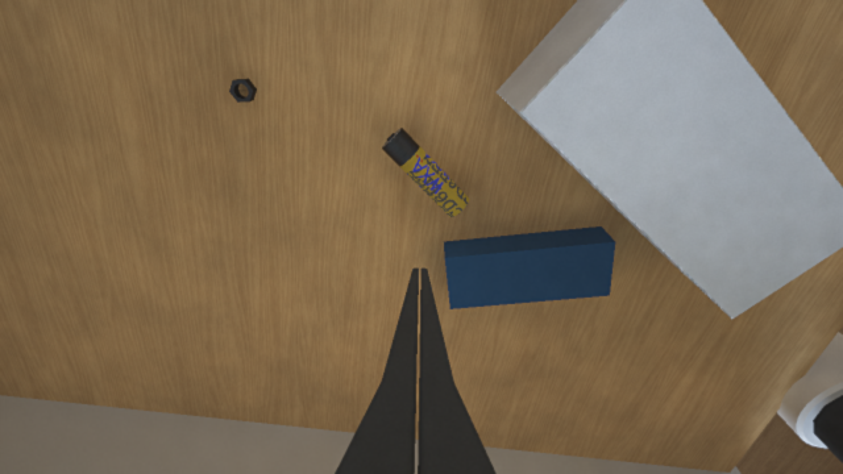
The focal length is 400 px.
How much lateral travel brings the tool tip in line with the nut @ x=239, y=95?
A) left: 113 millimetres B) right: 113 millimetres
A
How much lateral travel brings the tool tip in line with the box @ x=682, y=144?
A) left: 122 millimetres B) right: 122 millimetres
B
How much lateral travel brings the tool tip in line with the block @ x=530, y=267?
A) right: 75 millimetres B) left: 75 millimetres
A
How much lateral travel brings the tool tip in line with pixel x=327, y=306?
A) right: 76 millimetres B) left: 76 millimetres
B
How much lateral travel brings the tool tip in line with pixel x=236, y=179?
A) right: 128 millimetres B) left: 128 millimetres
B
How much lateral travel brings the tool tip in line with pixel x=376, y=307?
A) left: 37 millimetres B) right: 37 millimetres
A
